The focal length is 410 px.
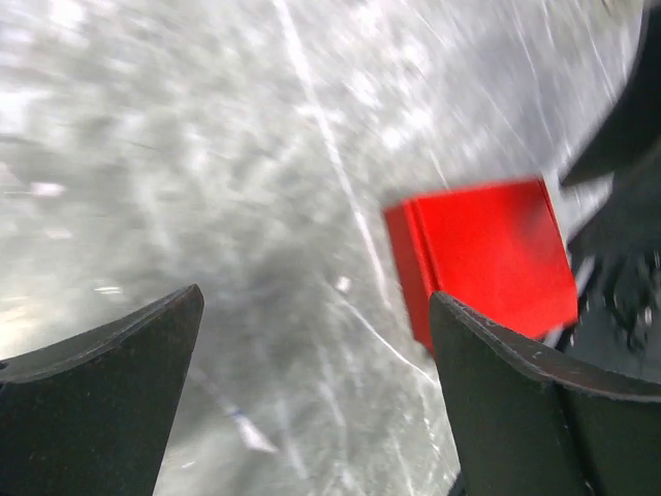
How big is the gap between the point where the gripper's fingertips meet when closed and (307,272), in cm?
6.4

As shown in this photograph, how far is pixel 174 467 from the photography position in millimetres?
169

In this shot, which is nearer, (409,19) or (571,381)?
(571,381)

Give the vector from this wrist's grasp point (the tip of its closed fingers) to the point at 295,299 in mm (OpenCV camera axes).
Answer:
(-11, 7, 58)

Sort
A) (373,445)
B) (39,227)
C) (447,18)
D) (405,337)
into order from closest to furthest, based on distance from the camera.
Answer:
(39,227)
(373,445)
(405,337)
(447,18)

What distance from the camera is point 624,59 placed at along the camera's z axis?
43.7 cm

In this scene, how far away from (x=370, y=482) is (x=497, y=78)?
0.994ft

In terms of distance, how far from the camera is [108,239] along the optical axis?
0.171 m

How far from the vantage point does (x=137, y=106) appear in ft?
0.608

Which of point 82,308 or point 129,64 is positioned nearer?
point 82,308

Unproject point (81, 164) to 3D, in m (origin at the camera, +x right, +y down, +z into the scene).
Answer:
(-0.106, -0.037, 0.170)

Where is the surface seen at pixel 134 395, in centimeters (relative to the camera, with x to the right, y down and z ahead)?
(-4.9, 3.6, 10.0)

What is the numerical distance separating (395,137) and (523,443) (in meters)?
0.212

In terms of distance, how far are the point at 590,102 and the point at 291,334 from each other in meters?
0.374

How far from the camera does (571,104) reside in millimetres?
368

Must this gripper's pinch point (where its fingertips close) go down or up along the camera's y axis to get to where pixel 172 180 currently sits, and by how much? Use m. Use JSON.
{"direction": "up", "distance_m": 0.050}

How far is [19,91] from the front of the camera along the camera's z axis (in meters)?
0.164

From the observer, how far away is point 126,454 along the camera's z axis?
0.097m

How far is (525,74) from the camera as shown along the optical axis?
1.115 ft

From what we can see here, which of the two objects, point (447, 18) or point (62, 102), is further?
point (447, 18)

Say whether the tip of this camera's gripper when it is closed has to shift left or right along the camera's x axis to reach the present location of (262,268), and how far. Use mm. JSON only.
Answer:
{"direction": "left", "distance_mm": 27}

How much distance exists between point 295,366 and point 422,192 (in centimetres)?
13.6

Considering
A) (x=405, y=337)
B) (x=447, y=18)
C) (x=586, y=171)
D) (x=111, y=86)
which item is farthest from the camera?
(x=447, y=18)

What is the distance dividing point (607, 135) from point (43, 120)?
316 millimetres

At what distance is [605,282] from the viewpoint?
0.344m

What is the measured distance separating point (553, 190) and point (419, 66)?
154 millimetres

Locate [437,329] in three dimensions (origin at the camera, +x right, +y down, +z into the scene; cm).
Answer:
(3.7, 2.7, 13.7)
